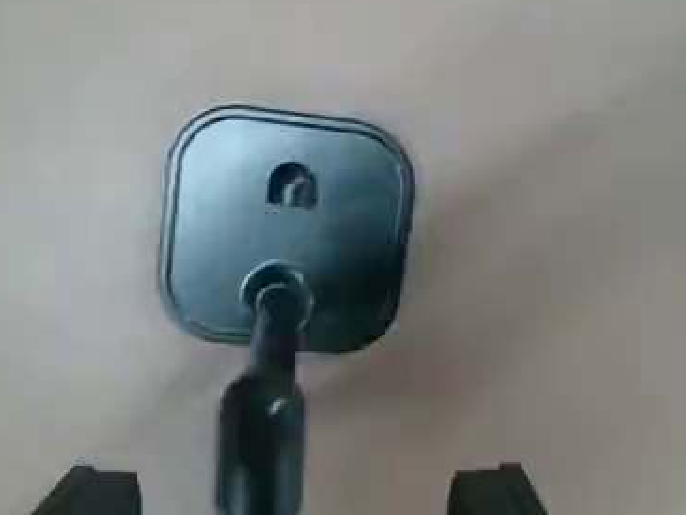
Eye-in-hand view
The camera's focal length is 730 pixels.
please estimate depth for point (660, 403)
Answer in mm. Leave out the unit. Answer: 409
Determine the distance from point (19, 485) to point (660, 403). Answer in mm. Leave out the unit. Answer: 356
Roughly how far is point (442, 42) from point (49, 203) in the actual scene, in mm? Leave out the unit. Answer: 221
Judging from the image, how far is point (64, 64) from point (433, 132), in mm? Leave out the unit. Answer: 193
